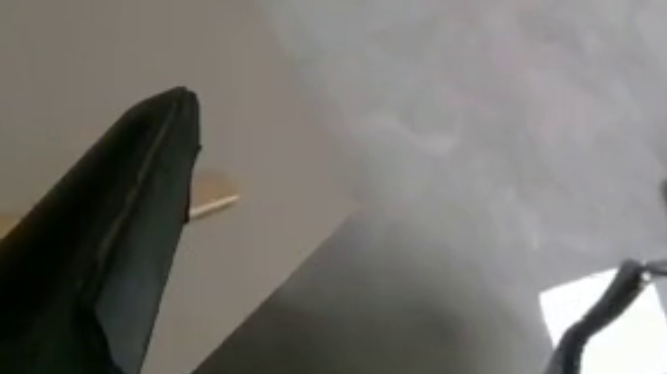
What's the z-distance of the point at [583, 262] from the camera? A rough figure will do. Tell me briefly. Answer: Depth: 31 in.
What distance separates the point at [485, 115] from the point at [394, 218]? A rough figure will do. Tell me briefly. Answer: About 6 in.
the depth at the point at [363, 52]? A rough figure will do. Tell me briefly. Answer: Somewhere near 30 in.
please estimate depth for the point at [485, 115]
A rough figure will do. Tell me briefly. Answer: 30 in or so.
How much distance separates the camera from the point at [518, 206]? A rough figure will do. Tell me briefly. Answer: Somewhere near 30 in.
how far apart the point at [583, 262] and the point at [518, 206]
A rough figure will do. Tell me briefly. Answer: Roughly 4 in.
